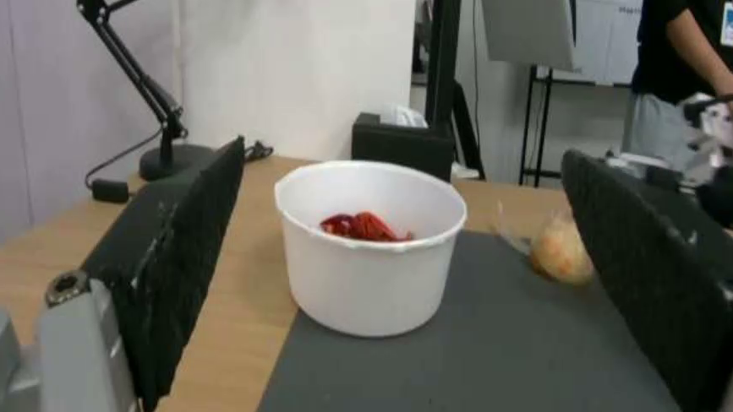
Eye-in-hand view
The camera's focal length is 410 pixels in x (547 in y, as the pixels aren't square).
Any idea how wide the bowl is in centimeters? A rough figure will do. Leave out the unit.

18

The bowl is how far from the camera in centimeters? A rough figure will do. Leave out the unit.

41

